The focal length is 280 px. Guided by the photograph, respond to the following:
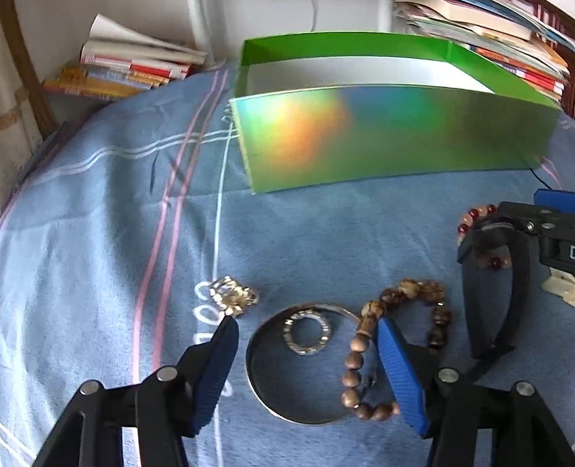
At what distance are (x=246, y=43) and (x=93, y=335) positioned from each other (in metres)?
0.315

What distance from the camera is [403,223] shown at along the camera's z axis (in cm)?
16.5

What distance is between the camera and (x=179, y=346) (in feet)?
0.420

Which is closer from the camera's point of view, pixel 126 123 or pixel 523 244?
pixel 523 244

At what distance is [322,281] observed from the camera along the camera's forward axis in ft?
0.479

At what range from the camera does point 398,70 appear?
0.980 feet

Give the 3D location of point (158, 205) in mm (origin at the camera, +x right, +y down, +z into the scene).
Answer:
(-100, -22, 201)

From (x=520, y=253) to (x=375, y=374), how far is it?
97mm

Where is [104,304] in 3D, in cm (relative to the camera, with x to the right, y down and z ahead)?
(-11.9, 4.3, 14.8)

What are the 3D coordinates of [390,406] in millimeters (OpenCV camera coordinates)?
(43, 74, 97)

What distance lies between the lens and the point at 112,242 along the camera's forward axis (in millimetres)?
178

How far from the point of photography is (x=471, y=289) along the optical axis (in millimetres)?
114

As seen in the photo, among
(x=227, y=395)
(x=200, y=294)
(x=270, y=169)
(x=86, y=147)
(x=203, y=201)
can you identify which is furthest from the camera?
(x=86, y=147)

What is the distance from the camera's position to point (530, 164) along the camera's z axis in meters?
0.185

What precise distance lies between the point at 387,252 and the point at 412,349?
7.7 centimetres

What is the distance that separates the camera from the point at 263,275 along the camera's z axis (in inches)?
5.99

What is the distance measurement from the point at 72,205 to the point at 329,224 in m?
0.256

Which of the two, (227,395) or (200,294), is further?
(200,294)

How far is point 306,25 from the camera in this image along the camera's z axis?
460 millimetres

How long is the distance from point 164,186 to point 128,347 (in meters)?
0.134

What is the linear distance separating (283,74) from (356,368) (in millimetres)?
318

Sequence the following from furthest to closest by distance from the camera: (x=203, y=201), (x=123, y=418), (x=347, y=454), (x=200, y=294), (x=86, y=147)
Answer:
(x=86, y=147), (x=203, y=201), (x=200, y=294), (x=347, y=454), (x=123, y=418)

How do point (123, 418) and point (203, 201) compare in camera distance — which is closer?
point (123, 418)
